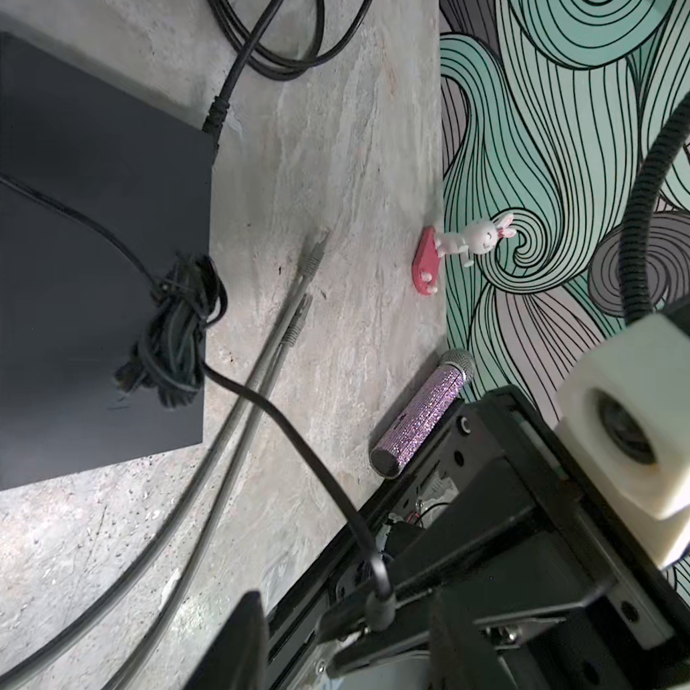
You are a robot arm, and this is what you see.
In a 180-degree rotated copy of this photo, is the gripper to the left of the switch located at x=84, y=268? -> Yes
Moving the switch located at x=84, y=268 only sideways to close the gap with the plug located at x=377, y=606, does it go left or right? -> Right
If you scatter-plot the objects' pixel coordinates on matplotlib's default y-up axes without inverting them, which of the switch located at x=84, y=268 or the plug located at x=377, y=606 is plotted lower? -> The switch
Would the switch located at x=84, y=268 take up more of the picture if it were relocated to the plug located at x=377, y=606's position? -> Yes
In top-left-origin pixel coordinates, would checking whether the y of the switch located at x=84, y=268 exceeds the y of the plug located at x=377, y=606 return true? -> No
